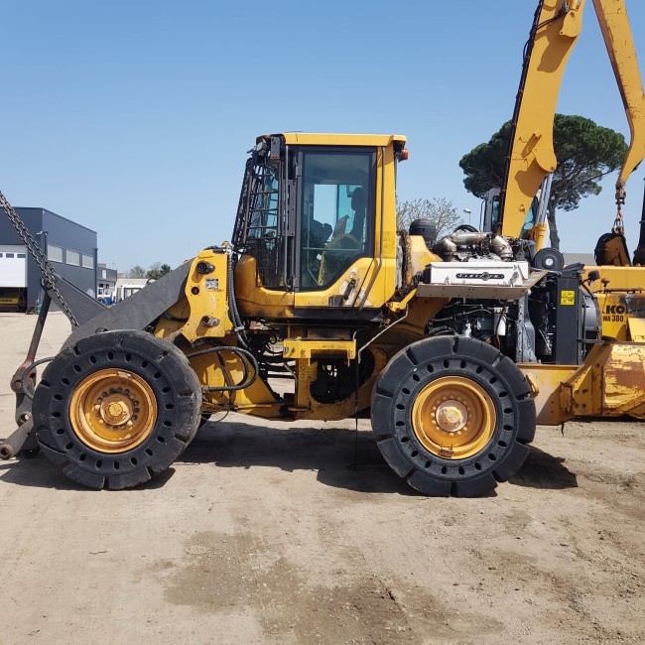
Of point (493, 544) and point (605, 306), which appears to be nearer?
point (493, 544)

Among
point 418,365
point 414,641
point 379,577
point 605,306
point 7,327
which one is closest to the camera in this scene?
point 414,641

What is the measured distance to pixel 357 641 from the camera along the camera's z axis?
3428 millimetres

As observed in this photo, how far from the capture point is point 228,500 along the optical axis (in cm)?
565

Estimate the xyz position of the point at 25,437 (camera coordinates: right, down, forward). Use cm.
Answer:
(-290, 112, 639)

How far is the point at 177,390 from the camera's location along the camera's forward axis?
5.87 meters

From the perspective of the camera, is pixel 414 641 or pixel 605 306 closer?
pixel 414 641

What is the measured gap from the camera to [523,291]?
19.7 ft

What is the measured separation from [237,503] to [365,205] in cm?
293

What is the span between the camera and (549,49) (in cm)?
809

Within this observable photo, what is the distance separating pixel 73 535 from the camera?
479 cm

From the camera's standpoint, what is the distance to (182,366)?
5918 mm

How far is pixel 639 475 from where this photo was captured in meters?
6.68

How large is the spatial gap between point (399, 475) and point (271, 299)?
204cm

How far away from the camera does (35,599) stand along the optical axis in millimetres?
3775

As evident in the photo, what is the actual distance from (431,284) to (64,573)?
3748 mm

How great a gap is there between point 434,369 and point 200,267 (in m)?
2.45

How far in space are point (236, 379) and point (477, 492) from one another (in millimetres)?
2551

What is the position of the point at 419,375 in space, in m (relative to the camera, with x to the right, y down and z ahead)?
(0.87, 0.48, 5.90)

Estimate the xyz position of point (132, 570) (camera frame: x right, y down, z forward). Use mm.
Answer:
(-1222, 1593, 4211)

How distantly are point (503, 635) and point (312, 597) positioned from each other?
110cm

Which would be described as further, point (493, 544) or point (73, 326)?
point (73, 326)

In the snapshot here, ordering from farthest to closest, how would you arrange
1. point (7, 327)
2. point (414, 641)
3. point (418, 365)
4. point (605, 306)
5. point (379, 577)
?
point (7, 327)
point (605, 306)
point (418, 365)
point (379, 577)
point (414, 641)
